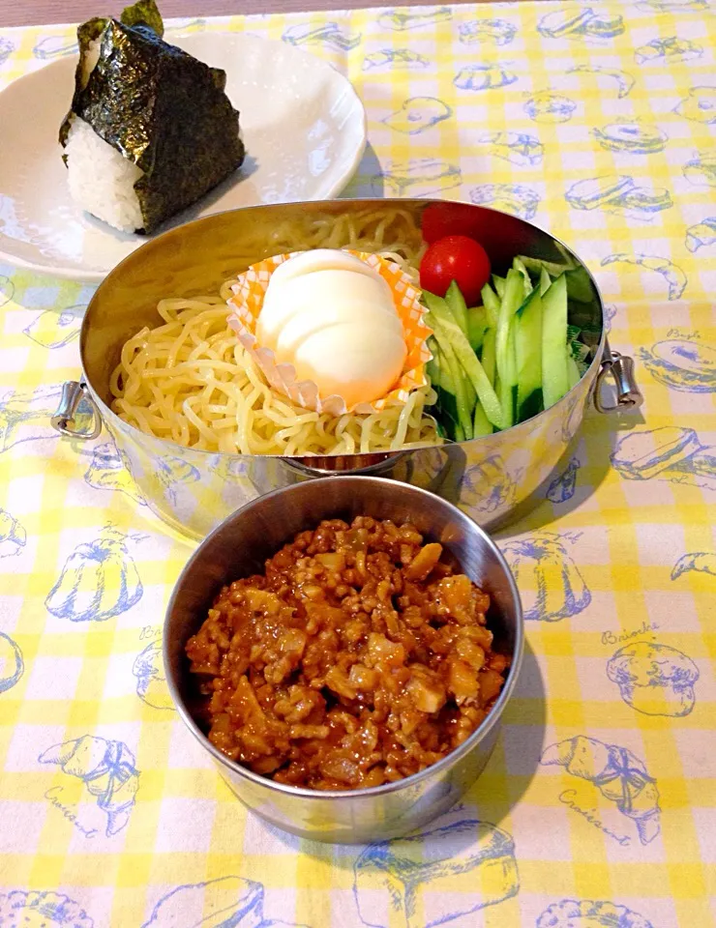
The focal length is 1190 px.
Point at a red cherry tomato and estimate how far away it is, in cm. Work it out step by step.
Position in the image: (456, 267)
Endpoints: (420, 262), (489, 273)
Span in the image = √((489 − 420)² + (273 − 262)²) = 70 px
Real span ≈ 2.4 cm
Depth = focal length × real span ÷ span in the image = 1190 × 2.4 ÷ 70 = 40.8 cm
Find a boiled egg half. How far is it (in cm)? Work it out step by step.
Position in the image: (334, 326)
Endpoints: (282, 264), (388, 390)
Span in the image = √((388 − 282)² + (390 − 264)²) = 165 px
Real span ≈ 5.2 cm
Depth = focal length × real span ÷ span in the image = 1190 × 5.2 ÷ 165 = 37.5 cm
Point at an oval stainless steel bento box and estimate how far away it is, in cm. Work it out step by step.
Position in the image: (237, 475)
Endpoints: (82, 354), (634, 402)
Span in the image = √((634 − 82)² + (402 − 354)²) = 554 px
Real span ≈ 17.1 cm
Depth = focal length × real span ÷ span in the image = 1190 × 17.1 ÷ 554 = 36.7 cm
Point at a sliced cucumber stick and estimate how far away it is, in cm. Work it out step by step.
Position in the image: (554, 342)
Endpoints: (552, 405), (560, 275)
Span in the image = √((560 − 552)² + (405 − 275)²) = 130 px
Real span ≈ 4.1 cm
Depth = focal length × real span ÷ span in the image = 1190 × 4.1 ÷ 130 = 37.5 cm
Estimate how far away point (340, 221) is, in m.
0.414
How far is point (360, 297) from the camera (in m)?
0.379
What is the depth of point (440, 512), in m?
0.333
